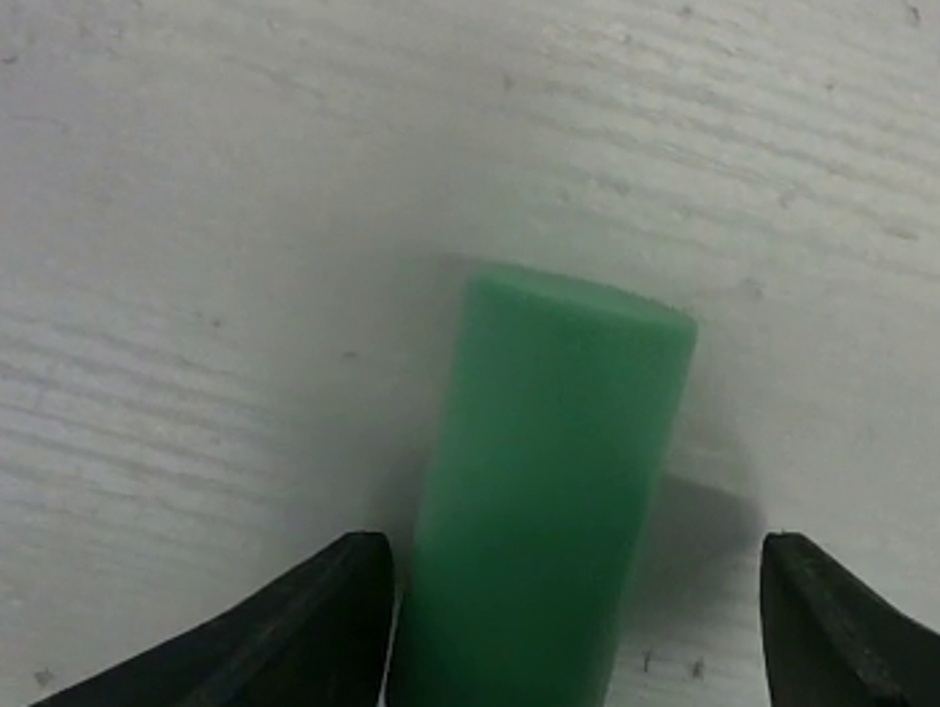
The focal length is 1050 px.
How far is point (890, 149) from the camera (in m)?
0.146
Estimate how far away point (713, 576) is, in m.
0.159
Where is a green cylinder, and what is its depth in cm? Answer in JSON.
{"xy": [543, 522], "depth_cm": 12.6}
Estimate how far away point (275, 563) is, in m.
0.148
